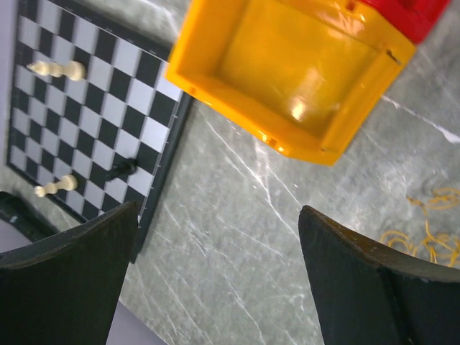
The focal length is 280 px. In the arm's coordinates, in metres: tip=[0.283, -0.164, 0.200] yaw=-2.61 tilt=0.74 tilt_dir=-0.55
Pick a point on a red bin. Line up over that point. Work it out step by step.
Red bin: pixel (414, 17)
Spot straight below the gripper: (292, 153)
Gap right in the image ≈ 0.094 m
Gap up in the image ≈ 0.116 m
Image right, in the arm's axes = (cos(yaw), sin(yaw)) = (cos(-2.61), sin(-2.61)) = (-0.862, -0.507)
Image up, in the arm's axes = (-sin(yaw), cos(yaw)) = (0.507, -0.862)
Move = gap right * image right + gap up * image up = 0.094 * (-0.862, -0.507) + 0.116 * (0.507, -0.862) = (-0.022, -0.148) m
New position = tip + move = (0.283, -0.164) + (-0.022, -0.148) = (0.261, -0.312) m
Length of the move = sqrt((-0.022)^2 + (-0.148)^2) = 0.150 m
Lined up before the move (within 0.02 m)? 0.150 >= 0.02, so no
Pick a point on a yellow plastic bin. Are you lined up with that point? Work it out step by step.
Yellow plastic bin: pixel (297, 71)
Spot straight below the gripper: (292, 153)
Gap right in the image ≈ 0.001 m
Gap up in the image ≈ 0.087 m
Image right, in the arm's axes = (cos(yaw), sin(yaw)) = (cos(-2.61), sin(-2.61)) = (-0.862, -0.507)
Image up, in the arm's axes = (-sin(yaw), cos(yaw)) = (0.507, -0.862)
Move = gap right * image right + gap up * image up = 0.001 * (-0.862, -0.507) + 0.087 * (0.507, -0.862) = (0.043, -0.076) m
New position = tip + move = (0.283, -0.164) + (0.043, -0.076) = (0.326, -0.240) m
Length of the move = sqrt(0.043^2 + (-0.076)^2) = 0.087 m
Lined up (within 0.02 m)? 0.087 >= 0.02, so no
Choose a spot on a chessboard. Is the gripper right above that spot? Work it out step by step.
Chessboard: pixel (75, 129)
Spot straight below the gripper: (292, 153)
Gap right in the image ≈ -0.317 m
Gap up in the image ≈ 0.018 m
Image right, in the arm's axes = (cos(yaw), sin(yaw)) = (cos(-2.61), sin(-2.61)) = (-0.862, -0.507)
Image up, in the arm's axes = (-sin(yaw), cos(yaw)) = (0.507, -0.862)
Move = gap right * image right + gap up * image up = -0.317 * (-0.862, -0.507) + 0.018 * (0.507, -0.862) = (0.282, 0.145) m
New position = tip + move = (0.283, -0.164) + (0.282, 0.145) = (0.565, -0.019) m
Length of the move = sqrt(0.282^2 + 0.145^2) = 0.317 m
Lined up (within 0.02 m)? 0.317 >= 0.02, so no
